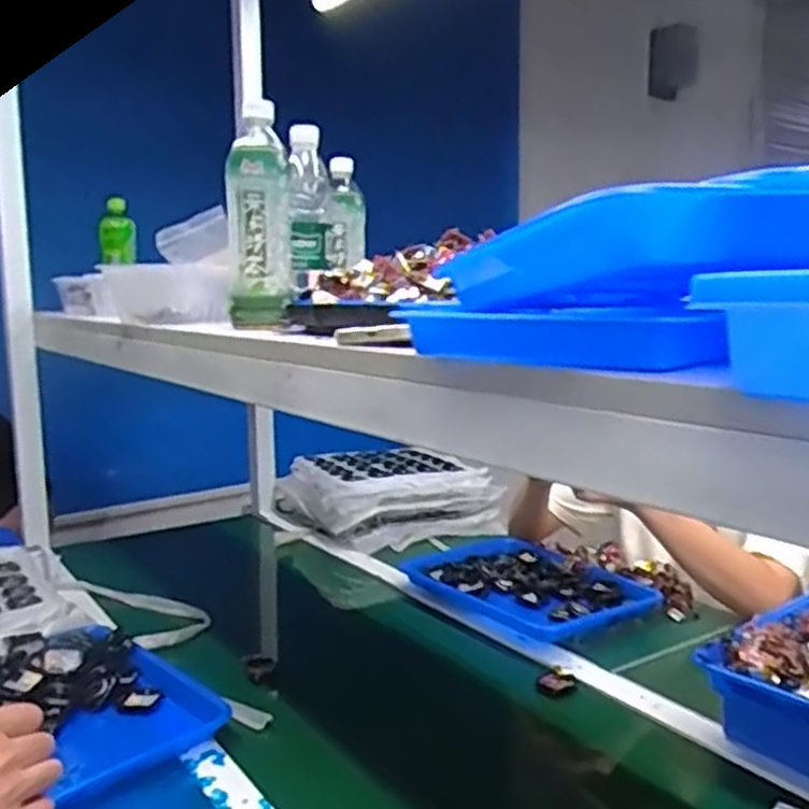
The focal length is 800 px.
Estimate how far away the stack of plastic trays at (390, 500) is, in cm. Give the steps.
Opposite edges: (276, 510), (505, 488)
Real size ≈ 45.2 cm
Size in the image = √((505 − 276)² + (510 − 488)²) = 230 px
Distance = focal length × real size ÷ size in the image = 800 × 45.2 ÷ 230 = 157.2 cm
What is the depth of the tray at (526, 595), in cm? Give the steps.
Opposite edges: (400, 565), (661, 602)
Real size ≈ 39.2 cm
Size in the image = √((661 − 400)² + (602 − 565)²) = 264 px
Distance = focal length × real size ÷ size in the image = 800 × 39.2 ÷ 264 = 118.8 cm
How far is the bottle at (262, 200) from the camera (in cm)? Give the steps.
Opposite edges: (253, 99), (261, 329)
Real size ≈ 23.3 cm
Size in the image = √((261 − 253)² + (329 − 99)²) = 230 px
Distance = focal length × real size ÷ size in the image = 800 × 23.3 ÷ 230 = 81.0 cm
